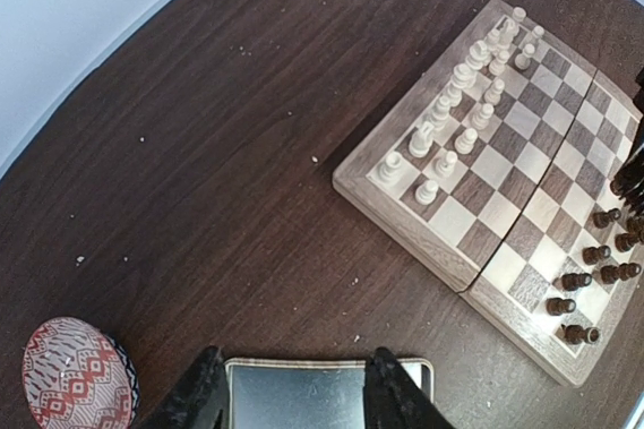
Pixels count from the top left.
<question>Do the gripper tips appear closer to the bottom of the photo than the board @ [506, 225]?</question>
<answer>yes</answer>
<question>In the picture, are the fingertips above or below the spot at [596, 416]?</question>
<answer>above</answer>
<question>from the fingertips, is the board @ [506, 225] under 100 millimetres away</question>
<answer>no</answer>
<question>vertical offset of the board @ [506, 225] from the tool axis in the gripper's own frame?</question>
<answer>down by 69 millimetres</answer>
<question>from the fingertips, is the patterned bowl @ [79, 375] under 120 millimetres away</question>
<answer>no</answer>
